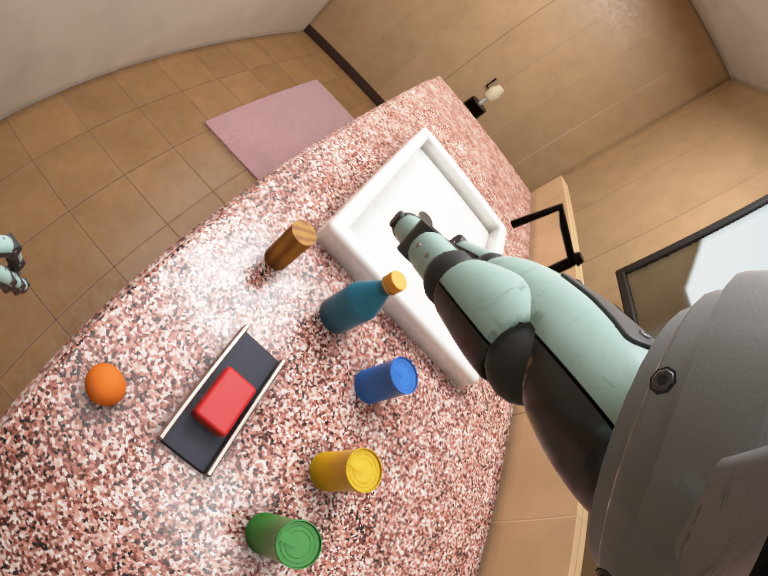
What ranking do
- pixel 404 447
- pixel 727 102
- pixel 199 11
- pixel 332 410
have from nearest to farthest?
pixel 332 410
pixel 404 447
pixel 199 11
pixel 727 102

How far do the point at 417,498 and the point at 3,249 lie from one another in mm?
675

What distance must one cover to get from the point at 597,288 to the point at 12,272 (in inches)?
74.08

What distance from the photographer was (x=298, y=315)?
59.2 cm

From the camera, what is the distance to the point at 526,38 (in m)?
2.222

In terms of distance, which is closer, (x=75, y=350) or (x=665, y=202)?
(x=75, y=350)

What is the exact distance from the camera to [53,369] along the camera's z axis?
307 mm

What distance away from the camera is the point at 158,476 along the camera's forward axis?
34.9 cm

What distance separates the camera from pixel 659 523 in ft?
0.090

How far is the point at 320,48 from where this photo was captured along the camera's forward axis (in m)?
2.771

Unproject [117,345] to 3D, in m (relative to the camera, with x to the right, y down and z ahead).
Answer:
(-0.325, 0.070, 0.376)

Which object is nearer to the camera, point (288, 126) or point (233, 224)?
point (233, 224)

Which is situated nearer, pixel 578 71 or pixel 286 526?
pixel 286 526

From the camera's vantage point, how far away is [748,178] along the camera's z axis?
114.1cm

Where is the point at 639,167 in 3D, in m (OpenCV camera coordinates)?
(1.668, -0.787, 1.979)

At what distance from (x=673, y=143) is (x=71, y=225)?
323.4 centimetres

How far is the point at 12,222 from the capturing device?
854mm

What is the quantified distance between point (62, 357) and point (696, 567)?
19.87 inches

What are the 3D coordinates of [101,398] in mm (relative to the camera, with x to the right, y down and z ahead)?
(-300, 117, 309)

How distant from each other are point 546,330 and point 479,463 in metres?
0.805

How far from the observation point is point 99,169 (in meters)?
1.173

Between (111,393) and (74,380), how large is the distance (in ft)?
0.218

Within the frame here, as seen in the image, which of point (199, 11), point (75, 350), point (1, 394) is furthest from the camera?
point (199, 11)
